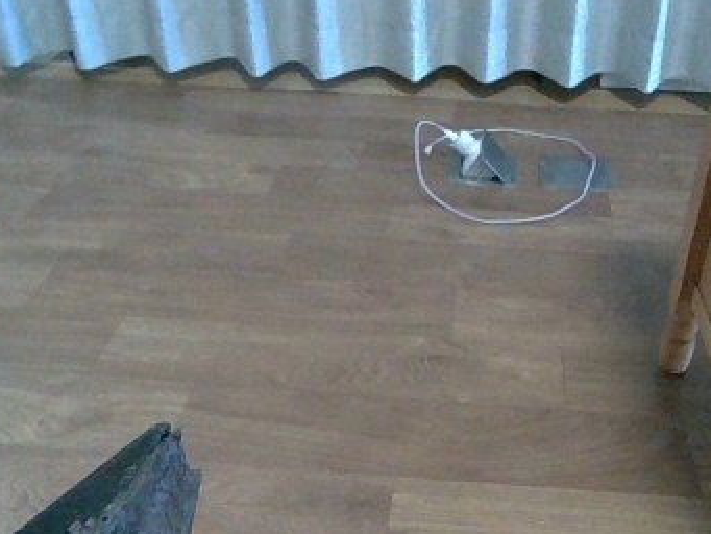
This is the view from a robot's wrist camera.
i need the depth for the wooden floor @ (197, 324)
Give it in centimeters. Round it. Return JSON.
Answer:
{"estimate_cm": 107}
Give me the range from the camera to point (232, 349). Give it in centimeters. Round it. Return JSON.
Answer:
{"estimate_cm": 103}
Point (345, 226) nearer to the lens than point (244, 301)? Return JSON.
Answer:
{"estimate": false}
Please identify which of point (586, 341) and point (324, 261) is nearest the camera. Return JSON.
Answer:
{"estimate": "point (586, 341)"}
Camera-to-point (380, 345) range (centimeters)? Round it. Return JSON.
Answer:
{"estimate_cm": 102}
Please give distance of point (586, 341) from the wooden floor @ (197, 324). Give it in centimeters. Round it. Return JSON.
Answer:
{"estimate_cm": 49}
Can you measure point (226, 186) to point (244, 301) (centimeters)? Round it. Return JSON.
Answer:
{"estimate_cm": 35}
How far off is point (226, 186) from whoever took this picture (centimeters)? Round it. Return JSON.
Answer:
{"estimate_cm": 140}
